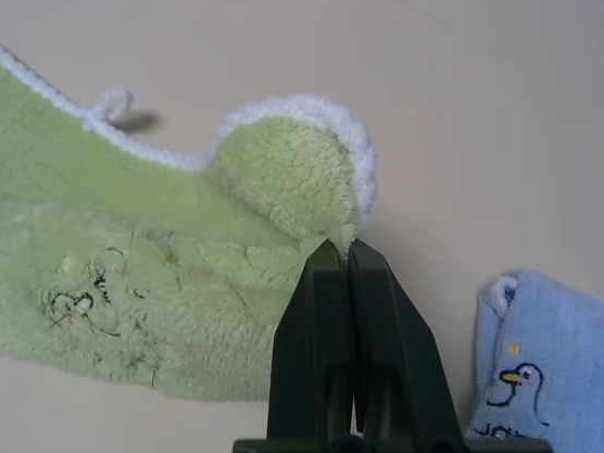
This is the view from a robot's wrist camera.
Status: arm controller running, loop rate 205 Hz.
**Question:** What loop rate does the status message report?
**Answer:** The reported loop rate is 205 Hz.

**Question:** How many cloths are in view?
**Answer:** Two cloths

**Question:** What's the distance to point (x=511, y=338) from the camera position? No need to be exact.
**Answer:** 22 centimeters

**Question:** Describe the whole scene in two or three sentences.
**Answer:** A black gripper is pinching the edge of a fuzzy green cloth with white trim and dark embroidery. The cloth lies on a plain, pale surface. At the lower right is a folded blue cloth with a bird embroidered on it.

**Question:** How far away from the viewer does point (x=426, y=117) sit? No need to be exact.
**Answer:** 32 centimeters

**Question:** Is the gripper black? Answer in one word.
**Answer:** Yes

**Question:** Where along the depth axis is the blue cloth at pixel (x=564, y=381), counting from the camera? No need to be exact.
**Answer:** 21 centimeters

